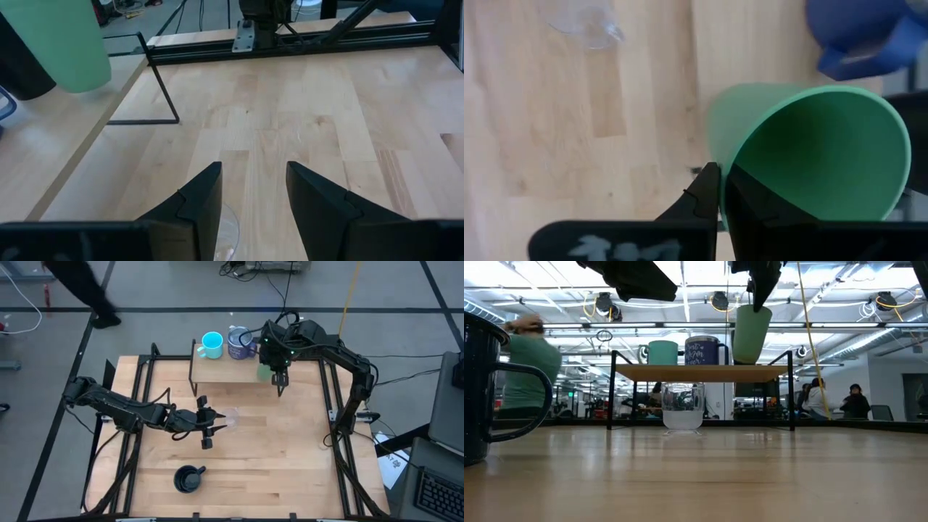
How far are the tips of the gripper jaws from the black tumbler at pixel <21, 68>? 13.9 inches
